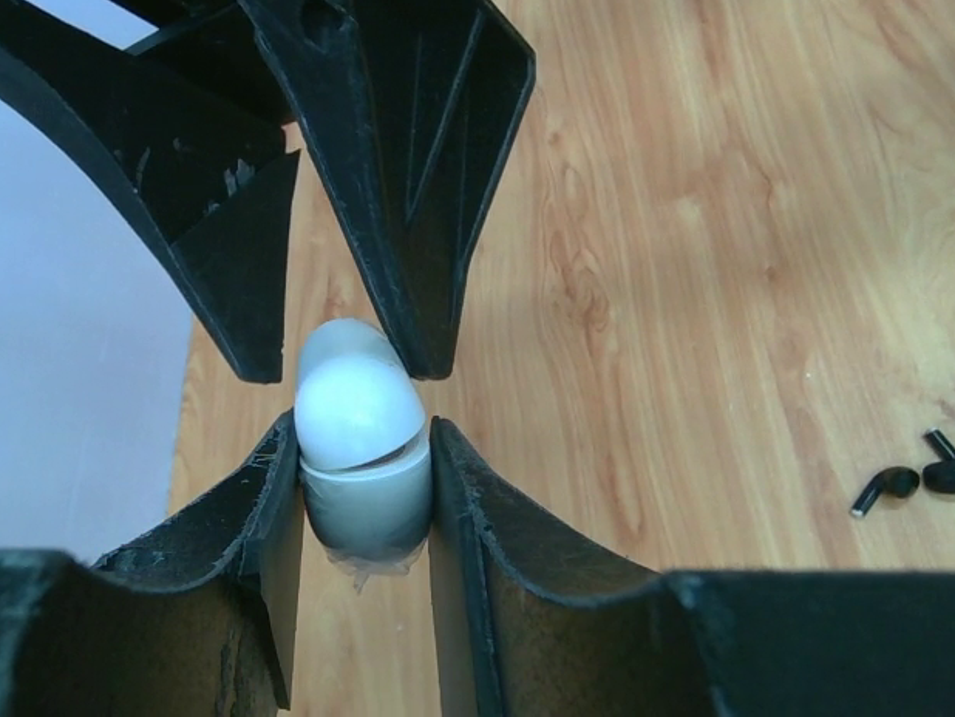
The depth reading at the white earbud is 0.115 m.
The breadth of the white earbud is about 0.022 m.
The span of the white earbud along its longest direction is 0.051 m.
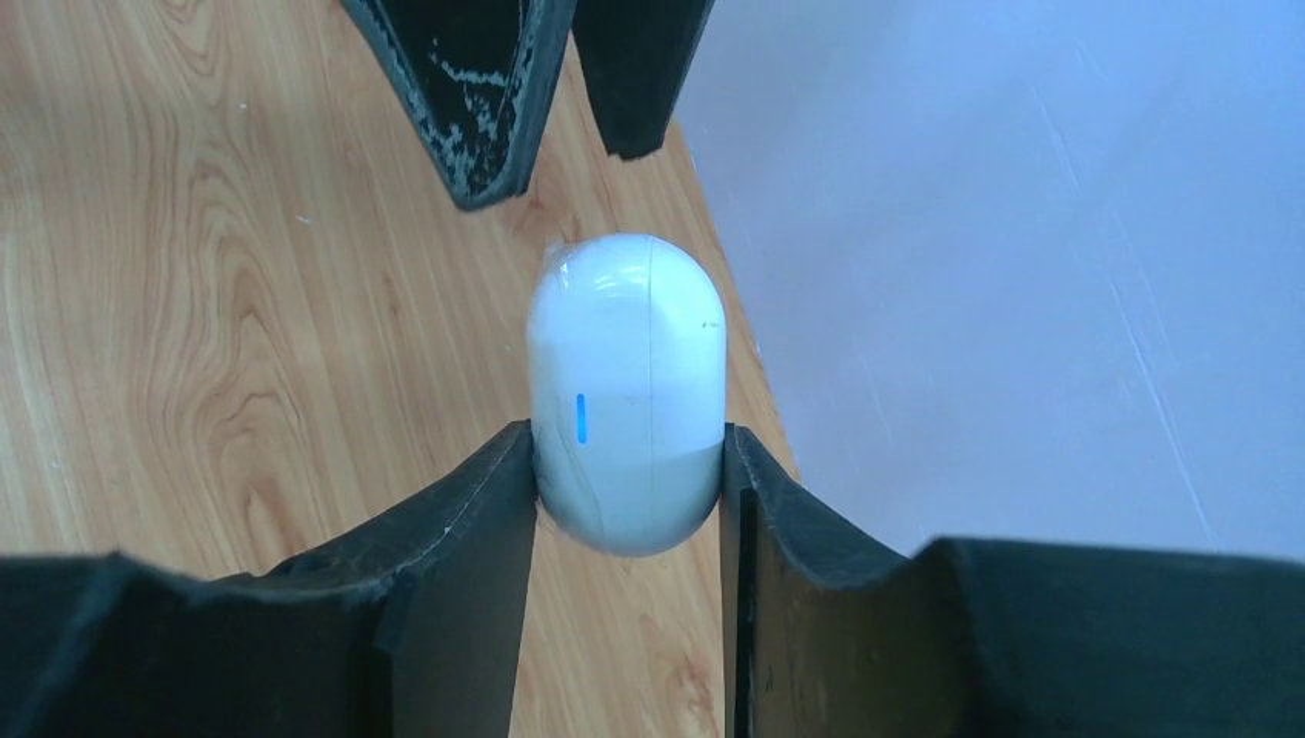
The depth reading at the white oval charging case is 0.121 m.
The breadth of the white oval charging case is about 0.038 m.
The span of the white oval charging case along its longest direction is 0.064 m.
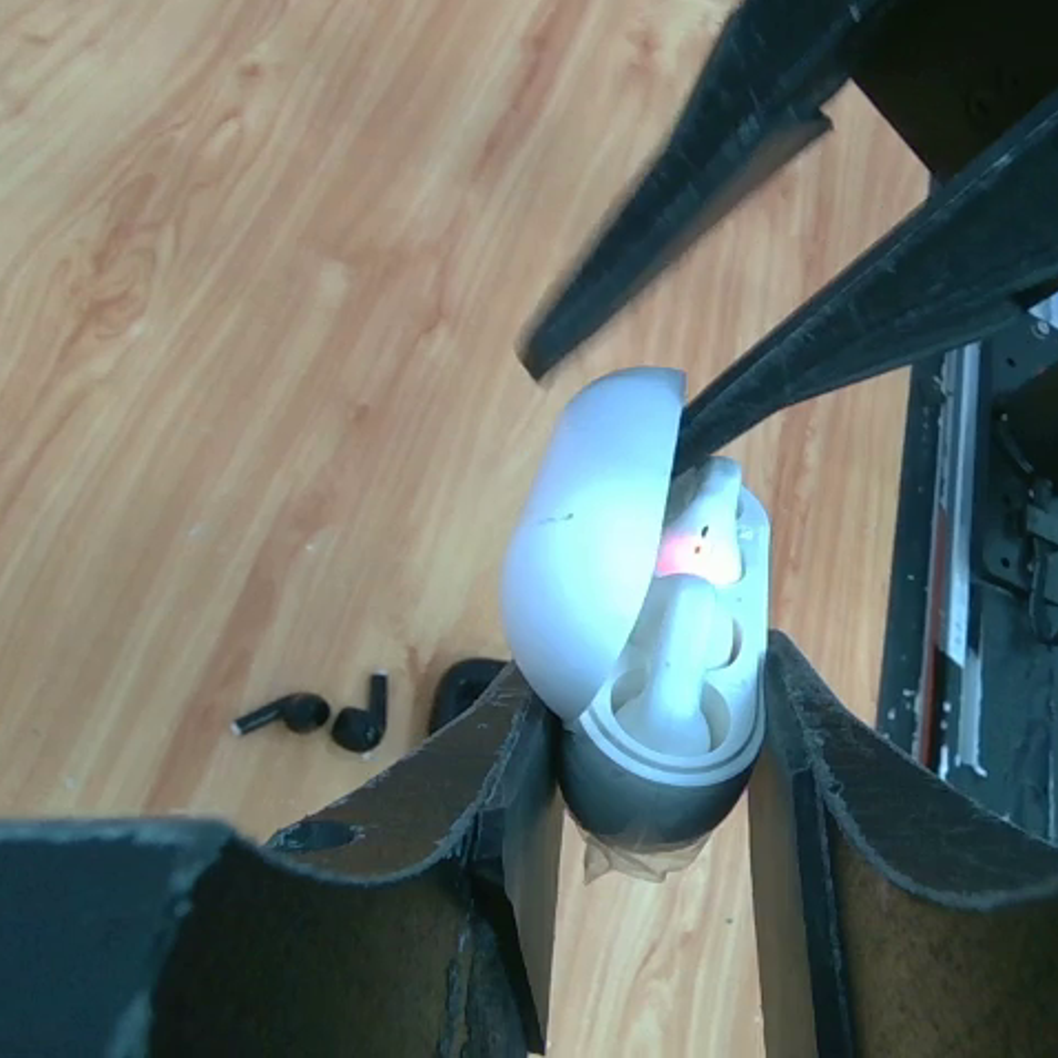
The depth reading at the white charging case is 0.105 m.
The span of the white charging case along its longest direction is 0.062 m.
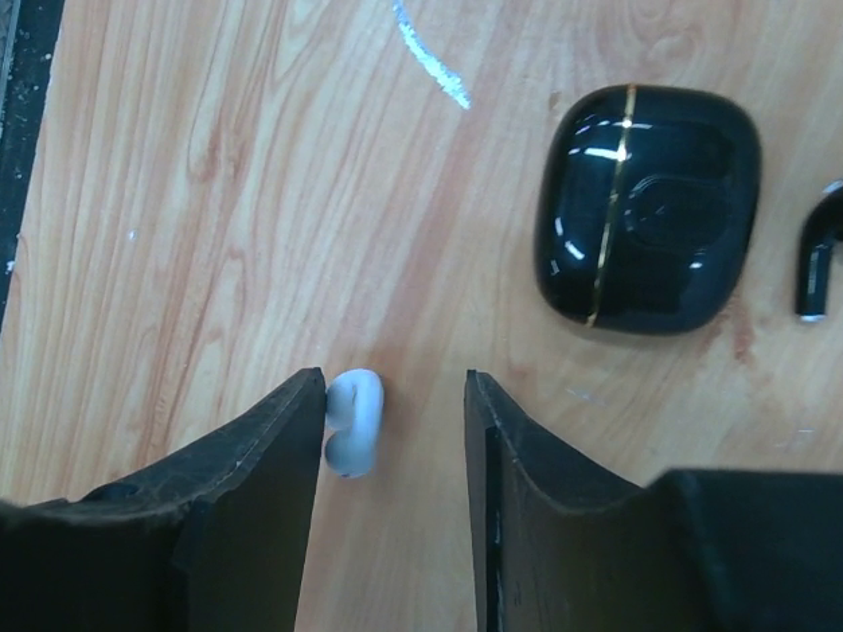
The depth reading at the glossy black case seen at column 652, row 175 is 0.117 m.
